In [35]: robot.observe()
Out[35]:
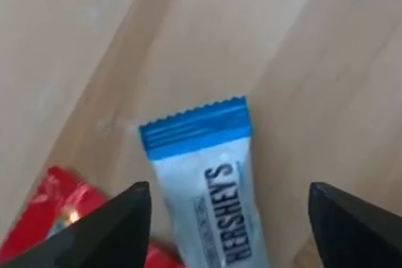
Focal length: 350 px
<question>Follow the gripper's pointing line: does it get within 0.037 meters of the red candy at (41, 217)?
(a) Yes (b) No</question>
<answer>(b)</answer>
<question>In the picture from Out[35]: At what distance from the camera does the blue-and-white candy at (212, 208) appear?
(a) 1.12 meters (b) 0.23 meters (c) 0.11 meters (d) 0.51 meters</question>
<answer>(c)</answer>
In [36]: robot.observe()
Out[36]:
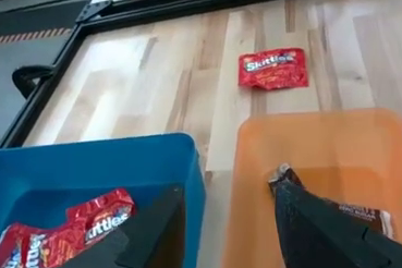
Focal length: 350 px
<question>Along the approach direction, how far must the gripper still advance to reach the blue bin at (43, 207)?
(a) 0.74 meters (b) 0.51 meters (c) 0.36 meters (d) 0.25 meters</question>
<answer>(d)</answer>
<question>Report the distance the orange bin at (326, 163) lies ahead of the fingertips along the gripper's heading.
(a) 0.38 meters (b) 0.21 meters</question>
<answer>(b)</answer>
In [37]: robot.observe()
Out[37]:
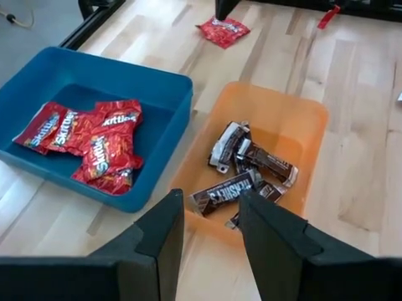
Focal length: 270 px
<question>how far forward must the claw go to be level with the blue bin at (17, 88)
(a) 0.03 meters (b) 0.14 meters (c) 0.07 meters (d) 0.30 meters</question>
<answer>(d)</answer>
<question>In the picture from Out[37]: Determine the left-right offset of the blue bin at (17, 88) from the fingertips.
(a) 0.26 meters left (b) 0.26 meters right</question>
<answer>(a)</answer>
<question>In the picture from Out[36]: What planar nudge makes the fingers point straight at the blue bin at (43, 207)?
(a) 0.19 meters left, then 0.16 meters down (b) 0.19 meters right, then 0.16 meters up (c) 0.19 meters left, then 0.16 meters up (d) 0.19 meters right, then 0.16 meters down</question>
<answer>(a)</answer>
